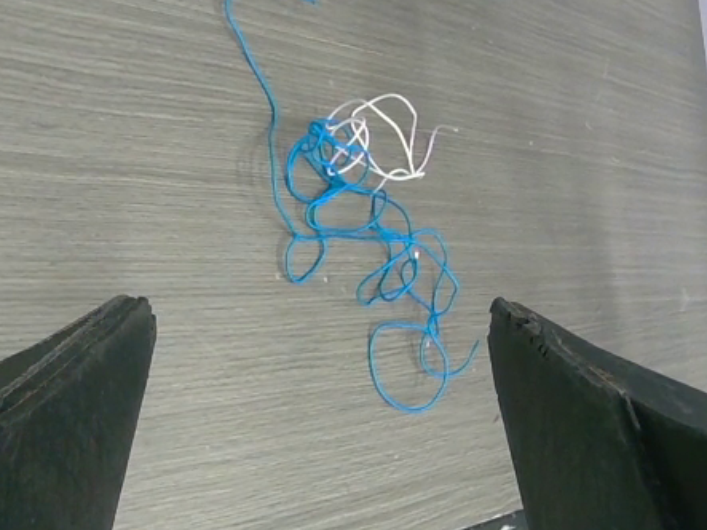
- estimated 3D distance, the spot at (166,446) to the spot at (236,433): 4.0 centimeters
- camera depth of the spot at (414,428): 42.2 centimeters
- the spot at (267,446) camera range: 35.4 centimeters
